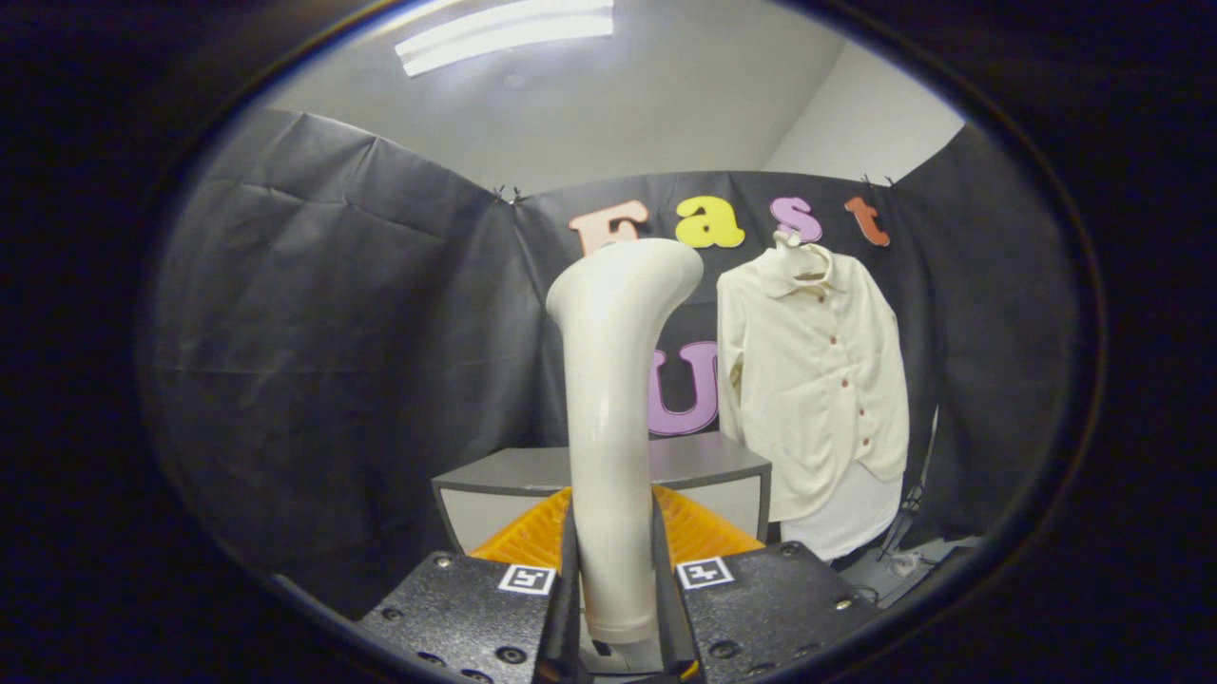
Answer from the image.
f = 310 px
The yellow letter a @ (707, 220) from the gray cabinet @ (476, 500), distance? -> 1074 mm
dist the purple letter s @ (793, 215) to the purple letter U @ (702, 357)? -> 729 mm
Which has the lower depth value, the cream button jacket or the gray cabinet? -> The gray cabinet
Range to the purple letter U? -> 873 mm
